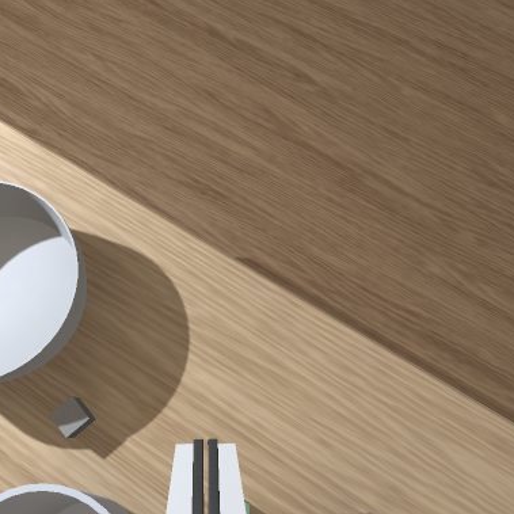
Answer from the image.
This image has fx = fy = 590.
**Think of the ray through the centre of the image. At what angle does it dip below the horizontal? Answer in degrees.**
73

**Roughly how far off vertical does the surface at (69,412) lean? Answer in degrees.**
90

